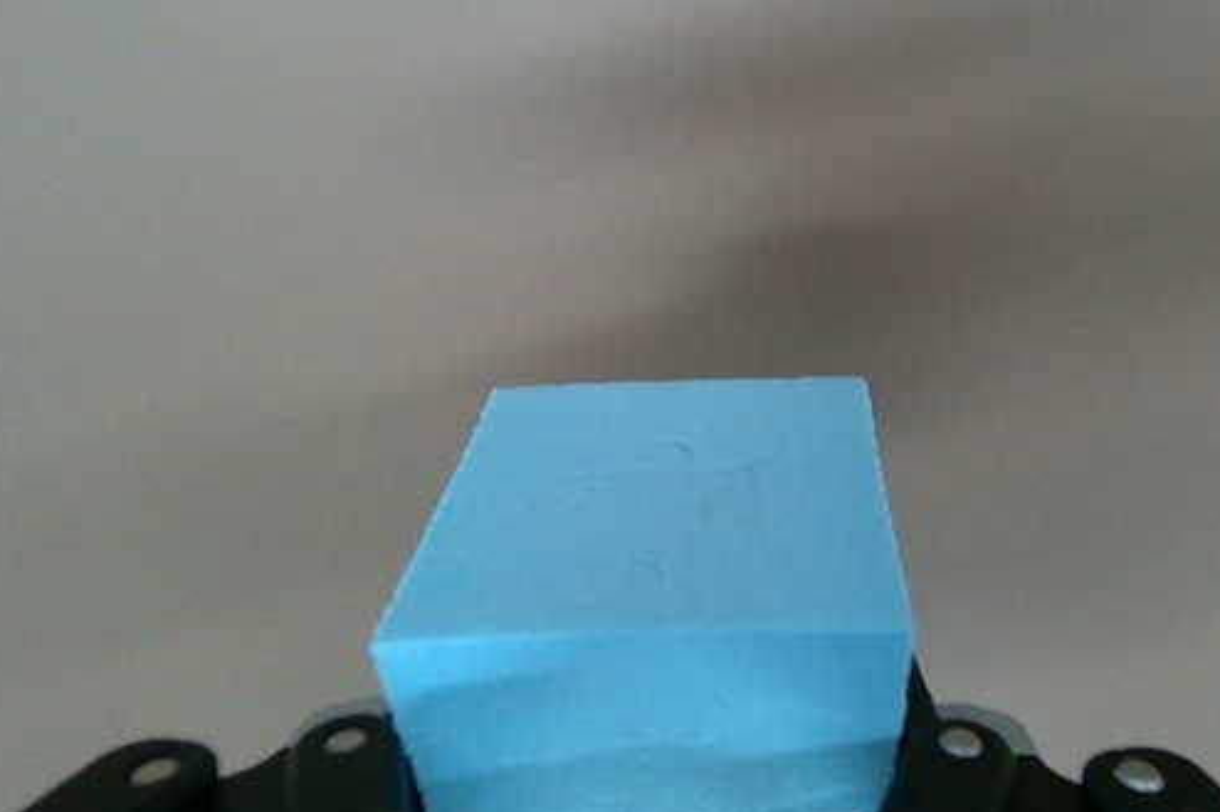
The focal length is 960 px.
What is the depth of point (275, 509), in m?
0.333
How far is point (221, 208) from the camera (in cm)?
29.3
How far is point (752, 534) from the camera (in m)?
0.128
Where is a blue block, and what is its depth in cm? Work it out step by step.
Position in the image: (643, 645)
Endpoints: (381, 621), (910, 621)
Size in pixels = 910 − 381 = 529 px
Actual size ≈ 6.3 cm
Depth = focal length × actual size ÷ size in pixels = 960 × 6.3 ÷ 529 = 11.4 cm
